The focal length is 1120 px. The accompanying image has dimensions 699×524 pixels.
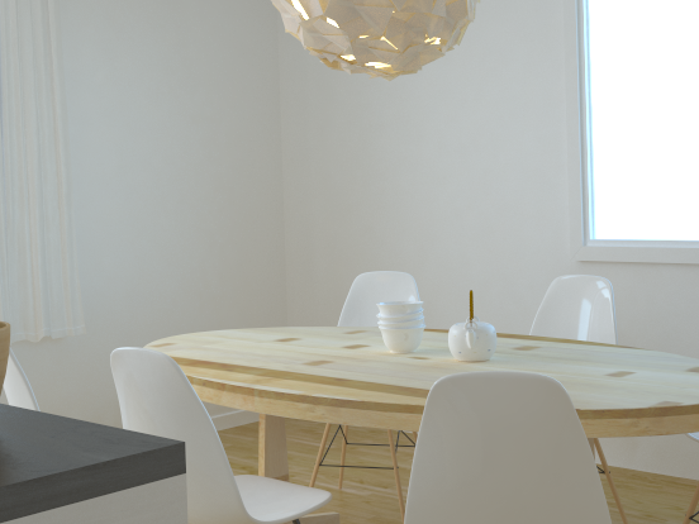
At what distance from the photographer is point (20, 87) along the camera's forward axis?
16.3 ft

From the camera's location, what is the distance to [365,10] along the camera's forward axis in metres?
3.11

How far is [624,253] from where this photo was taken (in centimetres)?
473

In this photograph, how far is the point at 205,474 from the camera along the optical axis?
104 inches

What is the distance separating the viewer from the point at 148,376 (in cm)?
264

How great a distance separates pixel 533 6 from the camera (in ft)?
16.4

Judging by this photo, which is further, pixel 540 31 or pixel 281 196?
pixel 281 196

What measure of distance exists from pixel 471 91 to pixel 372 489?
6.25 ft

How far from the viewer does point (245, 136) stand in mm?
6010

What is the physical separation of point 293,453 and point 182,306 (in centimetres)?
97

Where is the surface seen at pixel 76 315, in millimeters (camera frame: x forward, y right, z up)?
(5199, -1248, -244)

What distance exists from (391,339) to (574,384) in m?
0.76

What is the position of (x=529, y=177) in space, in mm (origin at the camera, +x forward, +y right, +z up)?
(5087, 825, 385)

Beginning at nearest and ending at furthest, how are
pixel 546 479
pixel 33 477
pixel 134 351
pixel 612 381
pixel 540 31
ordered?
pixel 33 477 → pixel 546 479 → pixel 134 351 → pixel 612 381 → pixel 540 31

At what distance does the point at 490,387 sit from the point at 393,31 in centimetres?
134

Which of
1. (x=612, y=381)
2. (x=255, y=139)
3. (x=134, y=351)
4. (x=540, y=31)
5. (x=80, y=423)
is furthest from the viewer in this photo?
(x=255, y=139)

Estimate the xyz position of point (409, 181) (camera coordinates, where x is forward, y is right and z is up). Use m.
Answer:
(5.59, 0.30, 0.40)

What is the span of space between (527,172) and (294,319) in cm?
175

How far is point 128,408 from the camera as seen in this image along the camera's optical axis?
9.04 ft

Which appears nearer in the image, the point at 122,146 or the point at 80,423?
the point at 80,423

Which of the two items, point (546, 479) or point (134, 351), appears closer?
point (546, 479)

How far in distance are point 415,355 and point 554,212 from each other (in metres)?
1.73

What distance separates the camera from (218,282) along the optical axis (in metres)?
5.91
